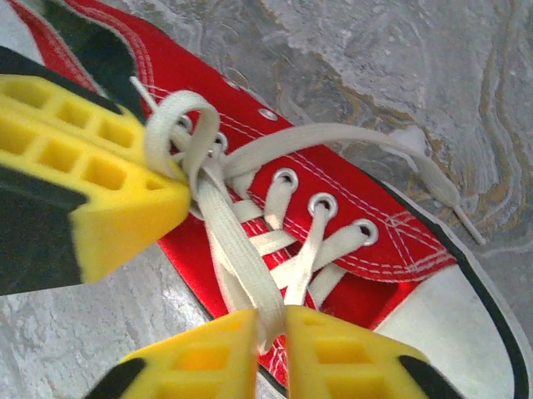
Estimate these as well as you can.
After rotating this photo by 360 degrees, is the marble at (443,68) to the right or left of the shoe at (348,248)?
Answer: right
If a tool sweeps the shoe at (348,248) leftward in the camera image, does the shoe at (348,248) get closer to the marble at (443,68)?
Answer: no
